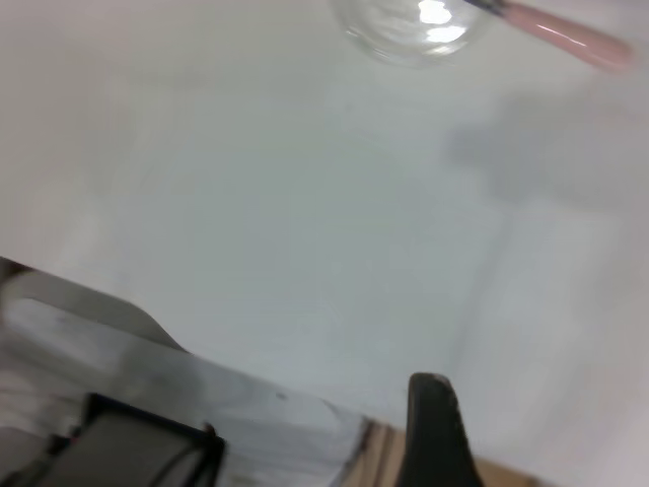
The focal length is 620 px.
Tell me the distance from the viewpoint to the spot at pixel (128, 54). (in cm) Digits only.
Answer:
36.9
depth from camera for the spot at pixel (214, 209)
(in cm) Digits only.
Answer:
39.4
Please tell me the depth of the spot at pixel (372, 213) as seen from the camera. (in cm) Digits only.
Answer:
37.0
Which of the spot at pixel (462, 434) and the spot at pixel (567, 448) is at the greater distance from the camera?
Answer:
spot at pixel (567, 448)
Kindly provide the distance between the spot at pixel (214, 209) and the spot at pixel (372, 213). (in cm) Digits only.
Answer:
10.2
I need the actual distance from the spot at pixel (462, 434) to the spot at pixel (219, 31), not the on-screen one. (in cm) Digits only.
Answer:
30.4
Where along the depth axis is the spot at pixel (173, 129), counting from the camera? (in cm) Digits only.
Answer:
38.0
